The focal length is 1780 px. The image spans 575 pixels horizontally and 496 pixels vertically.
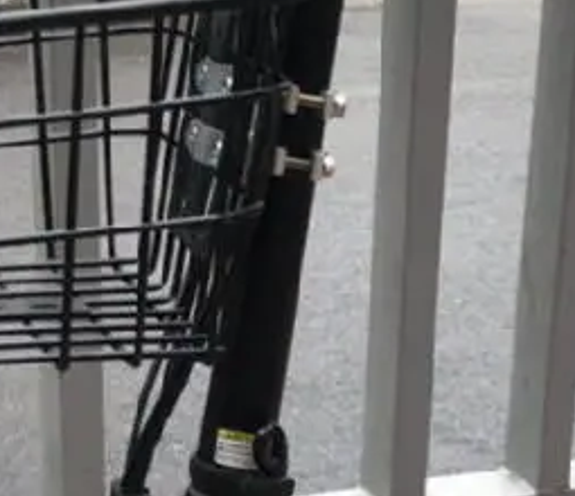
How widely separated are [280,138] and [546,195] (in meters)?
1.64

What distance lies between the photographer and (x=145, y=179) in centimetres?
143

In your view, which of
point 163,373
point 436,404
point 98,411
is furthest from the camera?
point 436,404

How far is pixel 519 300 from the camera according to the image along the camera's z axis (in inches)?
127

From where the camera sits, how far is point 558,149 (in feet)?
10.0

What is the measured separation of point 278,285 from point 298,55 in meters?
0.22

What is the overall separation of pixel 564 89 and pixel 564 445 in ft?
2.22

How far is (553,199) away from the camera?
3.09m

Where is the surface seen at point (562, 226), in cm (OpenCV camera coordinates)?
(48, -4, 309)

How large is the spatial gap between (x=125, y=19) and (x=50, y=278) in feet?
0.95

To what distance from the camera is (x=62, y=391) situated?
2863 millimetres

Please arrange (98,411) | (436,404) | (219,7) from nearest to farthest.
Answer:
(219,7)
(98,411)
(436,404)

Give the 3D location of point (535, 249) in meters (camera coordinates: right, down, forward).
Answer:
(0.44, 0.00, 3.13)

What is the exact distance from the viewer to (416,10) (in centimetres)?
288

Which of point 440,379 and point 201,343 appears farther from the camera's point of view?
point 440,379

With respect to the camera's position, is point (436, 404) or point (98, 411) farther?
point (436, 404)

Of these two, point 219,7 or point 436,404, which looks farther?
point 436,404

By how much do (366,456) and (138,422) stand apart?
5.19 feet

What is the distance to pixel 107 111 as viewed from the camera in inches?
50.7

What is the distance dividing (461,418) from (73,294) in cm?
317

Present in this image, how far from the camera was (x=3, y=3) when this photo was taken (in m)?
2.59

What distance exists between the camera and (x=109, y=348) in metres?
1.42

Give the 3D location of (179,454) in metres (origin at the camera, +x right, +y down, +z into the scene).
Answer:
(-0.26, 0.49, 4.20)
